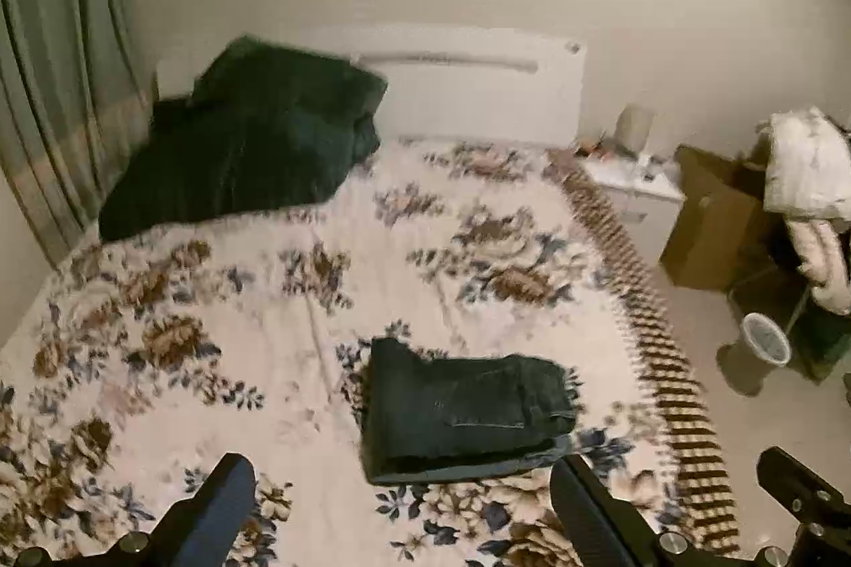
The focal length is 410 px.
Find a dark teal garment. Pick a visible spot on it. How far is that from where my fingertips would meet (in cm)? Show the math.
Where the fingertips would meet: pixel (397, 447), depth ≈ 13.1 cm
Dark teal garment: pixel (442, 420), depth ≈ 56.2 cm
Forward = object depth - fingertip depth = 56.2 - 13.1 = 43.1 cm
Right of the fingertips ≈ 6.3 cm
Down from the fingertips ≈ 7.7 cm
Total distance = √(forward² + right² + down²) = √(43.1² + 6.3² + 7.7²) = 44.2 cm
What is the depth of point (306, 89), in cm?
110.8
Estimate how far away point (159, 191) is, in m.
1.002
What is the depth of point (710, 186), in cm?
123.7
